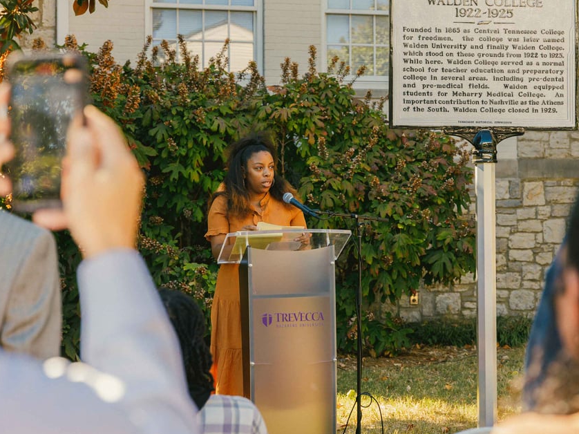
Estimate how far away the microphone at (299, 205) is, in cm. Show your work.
Edge pixels: (284, 193), (317, 218)
True span across the line of sight ~ 25.7 cm
Span in the image = sqrt((317 - 284)**2 + (218 - 193)**2) = 41 px
Focal length ~ 750 px
Depth = focal length * true span / span in the image = 750 * 25.7 / 41 = 470.1 cm
